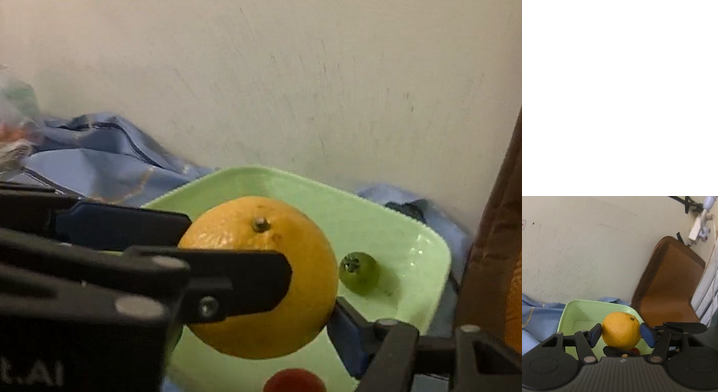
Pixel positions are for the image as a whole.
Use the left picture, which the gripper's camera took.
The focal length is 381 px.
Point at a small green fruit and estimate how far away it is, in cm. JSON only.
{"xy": [359, 270], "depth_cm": 23.1}
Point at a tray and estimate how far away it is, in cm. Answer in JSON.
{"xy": [410, 245], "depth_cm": 23.1}
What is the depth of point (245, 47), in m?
0.278
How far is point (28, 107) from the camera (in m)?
0.379
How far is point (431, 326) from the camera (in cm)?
22.0
